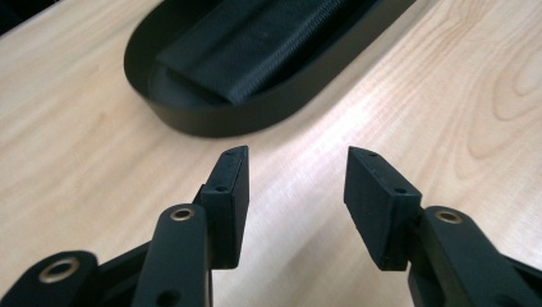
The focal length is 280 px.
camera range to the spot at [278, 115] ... 6.8in
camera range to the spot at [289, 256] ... 5.4in
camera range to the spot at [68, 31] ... 11.9in
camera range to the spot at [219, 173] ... 3.3in
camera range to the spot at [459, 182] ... 5.4in
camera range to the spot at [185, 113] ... 6.4in
